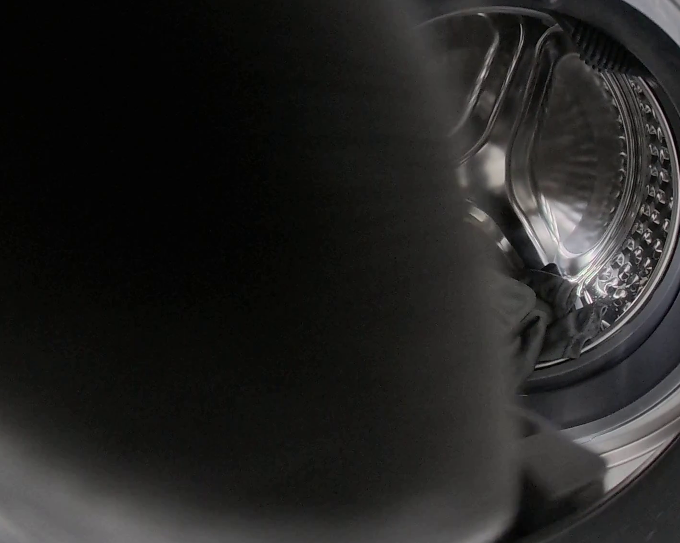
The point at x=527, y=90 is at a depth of 22.6 cm.
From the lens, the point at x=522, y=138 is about 26.1 cm away.
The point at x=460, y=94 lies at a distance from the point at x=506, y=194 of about 15.6 cm.
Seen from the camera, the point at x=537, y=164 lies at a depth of 27.4 cm.
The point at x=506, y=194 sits 30.9 cm from the camera.
